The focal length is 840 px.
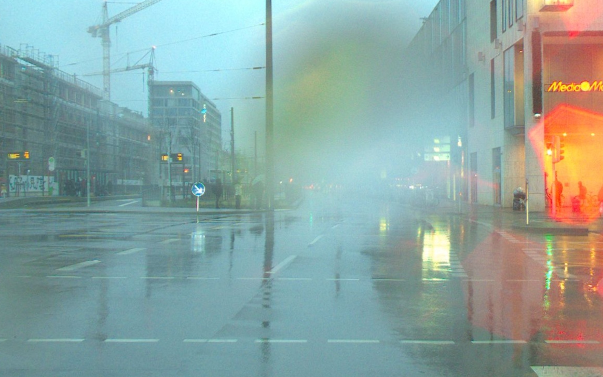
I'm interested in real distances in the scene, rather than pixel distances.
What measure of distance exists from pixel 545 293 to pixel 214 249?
705 inches

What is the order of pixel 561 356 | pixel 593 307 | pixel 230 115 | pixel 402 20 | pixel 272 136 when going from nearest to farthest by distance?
pixel 561 356 < pixel 593 307 < pixel 230 115 < pixel 272 136 < pixel 402 20

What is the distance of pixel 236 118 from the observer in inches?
1572

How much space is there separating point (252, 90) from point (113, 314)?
30727 millimetres

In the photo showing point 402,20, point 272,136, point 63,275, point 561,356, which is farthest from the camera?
point 402,20

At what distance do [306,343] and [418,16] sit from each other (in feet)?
164

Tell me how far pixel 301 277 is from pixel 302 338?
15.5 feet

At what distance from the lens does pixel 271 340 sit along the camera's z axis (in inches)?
316

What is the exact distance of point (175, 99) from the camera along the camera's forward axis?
39.4 metres

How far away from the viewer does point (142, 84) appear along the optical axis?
1540 inches

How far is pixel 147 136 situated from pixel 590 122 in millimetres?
25137

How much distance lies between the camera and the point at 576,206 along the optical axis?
1747 inches

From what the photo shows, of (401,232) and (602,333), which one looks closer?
(602,333)

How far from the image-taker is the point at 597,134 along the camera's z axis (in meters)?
49.8

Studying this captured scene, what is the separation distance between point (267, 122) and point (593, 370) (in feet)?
130

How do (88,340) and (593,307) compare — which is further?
(593,307)

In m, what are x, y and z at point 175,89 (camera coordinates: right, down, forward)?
(-5.77, -4.38, 39.24)

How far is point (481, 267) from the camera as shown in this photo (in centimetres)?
5667

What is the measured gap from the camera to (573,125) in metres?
47.4

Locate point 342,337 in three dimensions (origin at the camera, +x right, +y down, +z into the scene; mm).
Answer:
(386, 1351, 7972)

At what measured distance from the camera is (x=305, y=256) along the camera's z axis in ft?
54.5

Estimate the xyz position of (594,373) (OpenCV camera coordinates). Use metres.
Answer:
(2.35, 1.42, 6.56)

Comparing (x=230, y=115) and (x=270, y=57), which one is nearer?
(x=230, y=115)
